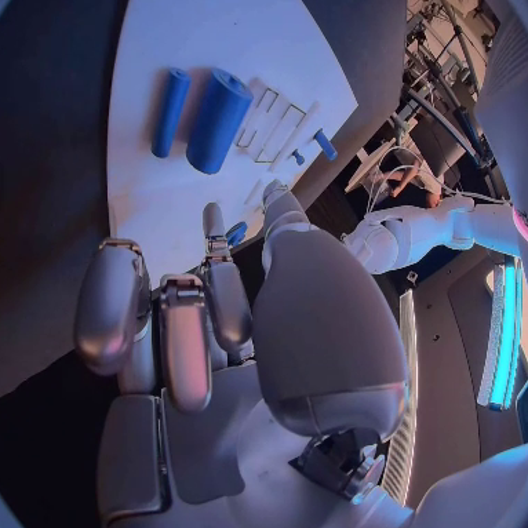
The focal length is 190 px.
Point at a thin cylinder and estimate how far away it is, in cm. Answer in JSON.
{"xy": [171, 112], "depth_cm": 9.5}
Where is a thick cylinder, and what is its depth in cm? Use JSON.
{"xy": [217, 119], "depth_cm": 11.2}
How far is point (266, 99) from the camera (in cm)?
14.3
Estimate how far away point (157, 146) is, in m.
0.109
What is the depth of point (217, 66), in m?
0.104
